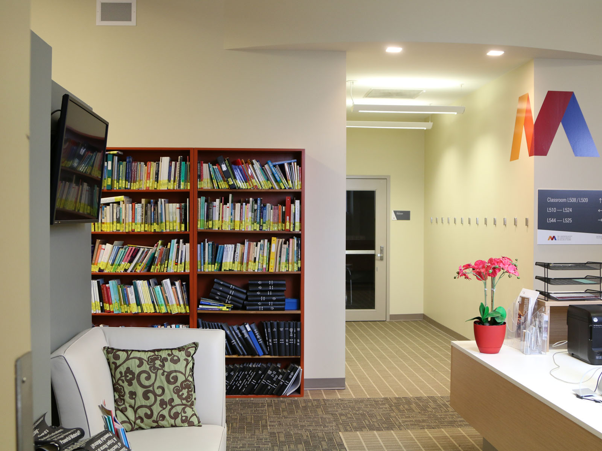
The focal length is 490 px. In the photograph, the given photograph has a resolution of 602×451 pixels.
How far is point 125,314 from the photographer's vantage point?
454 cm

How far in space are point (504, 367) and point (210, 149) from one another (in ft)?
10.2

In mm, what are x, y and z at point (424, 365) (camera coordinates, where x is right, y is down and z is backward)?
(1441, 1624, -5712)

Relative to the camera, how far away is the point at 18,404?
525 mm

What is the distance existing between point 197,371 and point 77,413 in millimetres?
754

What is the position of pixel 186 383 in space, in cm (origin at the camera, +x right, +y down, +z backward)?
(-63, 87, -274)

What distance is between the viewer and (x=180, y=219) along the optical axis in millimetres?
4588

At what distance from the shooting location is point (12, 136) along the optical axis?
51 cm

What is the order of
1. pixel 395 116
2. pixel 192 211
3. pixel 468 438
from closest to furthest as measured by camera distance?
pixel 468 438 < pixel 192 211 < pixel 395 116

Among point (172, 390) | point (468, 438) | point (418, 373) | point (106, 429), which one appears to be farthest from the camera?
point (418, 373)

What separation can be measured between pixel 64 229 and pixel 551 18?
462 centimetres

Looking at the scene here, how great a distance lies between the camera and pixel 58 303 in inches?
102

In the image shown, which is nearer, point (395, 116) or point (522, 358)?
point (522, 358)

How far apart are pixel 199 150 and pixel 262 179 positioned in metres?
0.67

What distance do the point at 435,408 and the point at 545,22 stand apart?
374cm

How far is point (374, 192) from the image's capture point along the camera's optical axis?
8459mm

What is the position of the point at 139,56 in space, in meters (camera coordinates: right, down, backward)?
(-1.55, -1.62, -4.78)

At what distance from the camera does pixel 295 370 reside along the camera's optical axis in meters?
4.58

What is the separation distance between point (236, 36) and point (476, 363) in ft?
11.8

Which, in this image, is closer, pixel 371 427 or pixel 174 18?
pixel 371 427

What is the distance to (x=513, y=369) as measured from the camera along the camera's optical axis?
267 centimetres

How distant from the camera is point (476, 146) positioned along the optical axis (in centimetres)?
627

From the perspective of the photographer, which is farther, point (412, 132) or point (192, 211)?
point (412, 132)
